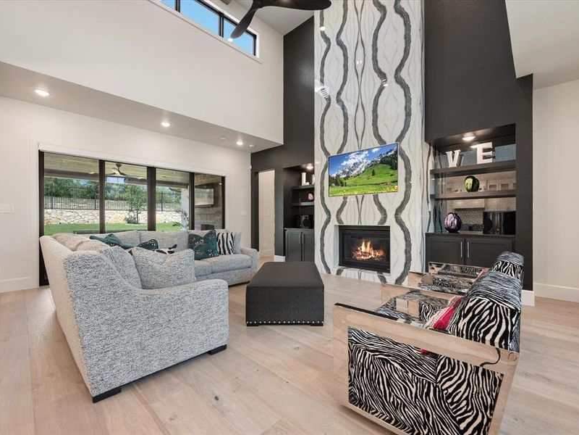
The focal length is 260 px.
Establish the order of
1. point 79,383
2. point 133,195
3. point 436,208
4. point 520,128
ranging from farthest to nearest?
point 133,195
point 436,208
point 520,128
point 79,383

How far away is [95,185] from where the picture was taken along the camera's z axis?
478 cm

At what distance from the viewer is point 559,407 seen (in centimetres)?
140

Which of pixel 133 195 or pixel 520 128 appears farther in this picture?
pixel 133 195

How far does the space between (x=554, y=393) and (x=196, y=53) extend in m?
6.05

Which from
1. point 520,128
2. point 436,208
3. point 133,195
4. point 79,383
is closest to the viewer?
point 79,383

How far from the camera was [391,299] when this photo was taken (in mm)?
2085

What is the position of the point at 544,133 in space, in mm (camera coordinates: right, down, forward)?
(3412, -1117, 3286)

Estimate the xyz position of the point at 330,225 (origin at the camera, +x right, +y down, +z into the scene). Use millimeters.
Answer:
(785, 157, 4837)

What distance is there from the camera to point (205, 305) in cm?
191

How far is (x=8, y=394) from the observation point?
5.29 ft

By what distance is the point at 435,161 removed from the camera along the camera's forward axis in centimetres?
412

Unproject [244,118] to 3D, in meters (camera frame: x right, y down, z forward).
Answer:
(-0.91, -2.03, 5.33)

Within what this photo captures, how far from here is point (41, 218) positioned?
427 centimetres

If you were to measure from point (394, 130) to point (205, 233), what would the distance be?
138 inches

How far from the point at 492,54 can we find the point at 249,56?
170 inches

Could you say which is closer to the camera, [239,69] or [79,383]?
[79,383]

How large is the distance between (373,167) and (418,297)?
107 inches

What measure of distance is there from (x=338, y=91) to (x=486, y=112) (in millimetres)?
2410

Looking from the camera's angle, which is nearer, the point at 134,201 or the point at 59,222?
the point at 59,222

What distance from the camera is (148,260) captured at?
186cm

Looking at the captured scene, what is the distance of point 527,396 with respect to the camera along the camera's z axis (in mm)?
1485

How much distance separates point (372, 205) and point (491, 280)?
323cm
